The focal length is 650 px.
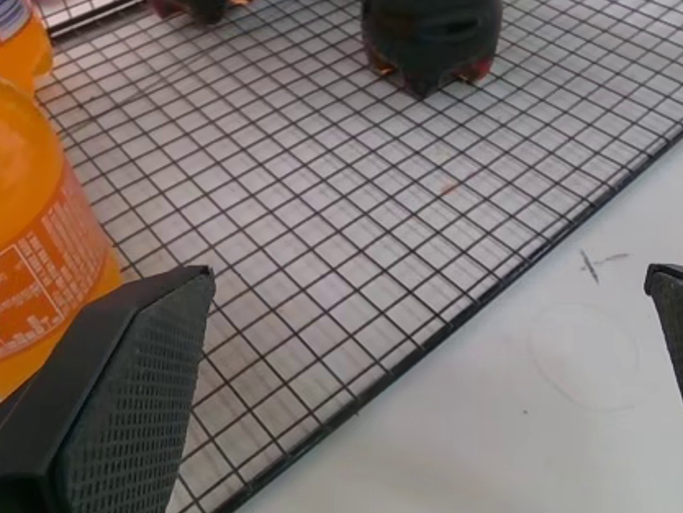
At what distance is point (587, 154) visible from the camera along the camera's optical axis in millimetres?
251

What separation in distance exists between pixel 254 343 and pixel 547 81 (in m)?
0.178

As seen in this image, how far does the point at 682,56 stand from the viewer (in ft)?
0.945

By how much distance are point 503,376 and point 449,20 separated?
5.53 inches

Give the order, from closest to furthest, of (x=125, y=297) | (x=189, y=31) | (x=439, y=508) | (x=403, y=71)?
1. (x=125, y=297)
2. (x=439, y=508)
3. (x=403, y=71)
4. (x=189, y=31)

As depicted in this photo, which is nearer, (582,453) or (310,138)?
(582,453)

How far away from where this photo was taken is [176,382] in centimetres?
8.9

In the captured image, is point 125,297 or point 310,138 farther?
point 310,138

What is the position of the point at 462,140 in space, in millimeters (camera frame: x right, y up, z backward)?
(50, 48, -263)

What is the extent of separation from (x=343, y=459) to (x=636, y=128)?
0.180m

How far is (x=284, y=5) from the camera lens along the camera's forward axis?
339 mm

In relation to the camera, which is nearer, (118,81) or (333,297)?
(333,297)

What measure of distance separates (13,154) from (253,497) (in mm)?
106

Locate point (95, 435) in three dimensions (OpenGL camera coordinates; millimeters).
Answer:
(-24, -18, -66)

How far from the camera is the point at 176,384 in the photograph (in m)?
0.089

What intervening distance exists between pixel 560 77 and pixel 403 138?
0.270 feet

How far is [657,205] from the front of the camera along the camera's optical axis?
23.1cm

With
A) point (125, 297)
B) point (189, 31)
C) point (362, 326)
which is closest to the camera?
point (125, 297)

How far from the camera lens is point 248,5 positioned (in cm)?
34.0

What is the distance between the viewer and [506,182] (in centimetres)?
24.6

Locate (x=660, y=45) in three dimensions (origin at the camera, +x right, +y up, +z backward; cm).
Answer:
(15.2, 10.1, -29.5)

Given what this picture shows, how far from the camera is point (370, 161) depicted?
0.850ft

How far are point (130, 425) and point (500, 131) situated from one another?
222 mm
